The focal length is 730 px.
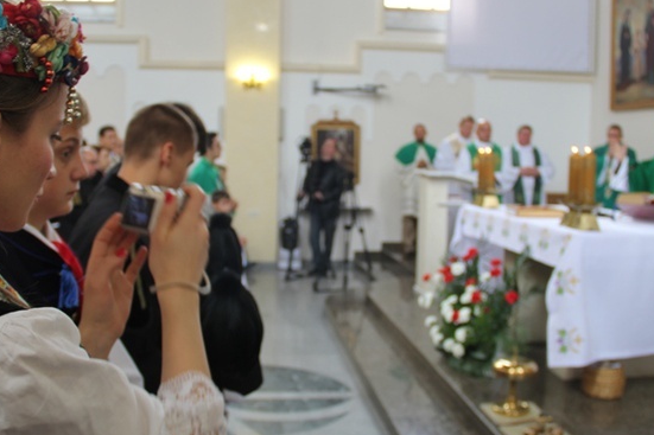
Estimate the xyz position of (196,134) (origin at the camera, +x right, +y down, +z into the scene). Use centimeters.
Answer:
(-41, -26, 228)

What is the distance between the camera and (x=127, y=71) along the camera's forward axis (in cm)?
1063

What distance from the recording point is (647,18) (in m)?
9.48

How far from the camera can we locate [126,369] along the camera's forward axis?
1527 millimetres

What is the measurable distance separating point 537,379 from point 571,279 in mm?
804

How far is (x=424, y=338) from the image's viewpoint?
537cm

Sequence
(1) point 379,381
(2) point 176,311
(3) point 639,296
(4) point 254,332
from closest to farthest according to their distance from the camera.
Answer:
(2) point 176,311 → (4) point 254,332 → (3) point 639,296 → (1) point 379,381

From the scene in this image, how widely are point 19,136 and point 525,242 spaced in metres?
4.01

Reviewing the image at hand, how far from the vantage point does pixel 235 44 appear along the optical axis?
10222 millimetres

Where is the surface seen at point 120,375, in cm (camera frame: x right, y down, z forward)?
(-23, 18, 81)

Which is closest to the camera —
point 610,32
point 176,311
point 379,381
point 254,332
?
point 176,311

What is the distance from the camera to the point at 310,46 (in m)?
10.7

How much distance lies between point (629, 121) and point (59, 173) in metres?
9.70

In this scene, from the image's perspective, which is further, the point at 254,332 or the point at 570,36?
the point at 570,36

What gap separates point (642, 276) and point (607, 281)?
0.20 m

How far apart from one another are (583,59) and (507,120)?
1.44 metres

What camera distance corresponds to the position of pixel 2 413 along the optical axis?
0.70 metres

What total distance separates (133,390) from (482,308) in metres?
3.62

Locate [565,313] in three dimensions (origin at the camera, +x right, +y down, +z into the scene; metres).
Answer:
(1.21, 0.49, 3.74)

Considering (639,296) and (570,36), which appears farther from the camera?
(570,36)

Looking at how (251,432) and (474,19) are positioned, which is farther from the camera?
(474,19)

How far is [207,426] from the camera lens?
90 centimetres

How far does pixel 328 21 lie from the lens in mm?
10757
